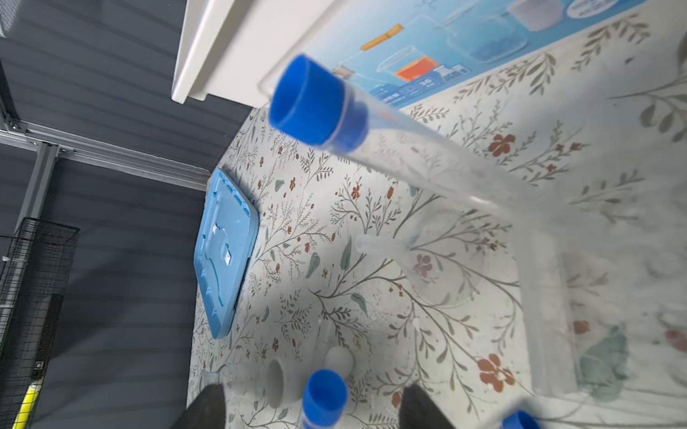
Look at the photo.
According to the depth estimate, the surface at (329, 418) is 4.1 in from the camera.
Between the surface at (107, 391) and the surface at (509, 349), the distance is 32.2 in.
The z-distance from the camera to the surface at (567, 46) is 7.3 in.
